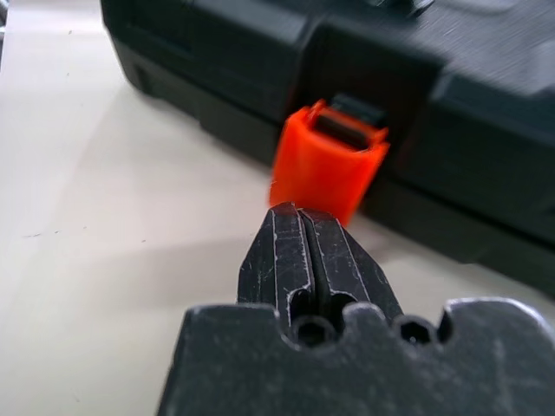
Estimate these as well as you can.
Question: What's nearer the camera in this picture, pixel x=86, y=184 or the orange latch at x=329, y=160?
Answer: The orange latch at x=329, y=160

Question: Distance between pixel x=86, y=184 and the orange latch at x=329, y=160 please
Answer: 97 mm

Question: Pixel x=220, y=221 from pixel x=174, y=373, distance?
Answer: 89 mm

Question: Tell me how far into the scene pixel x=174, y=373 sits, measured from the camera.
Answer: 42 mm

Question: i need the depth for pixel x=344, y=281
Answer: 64 mm

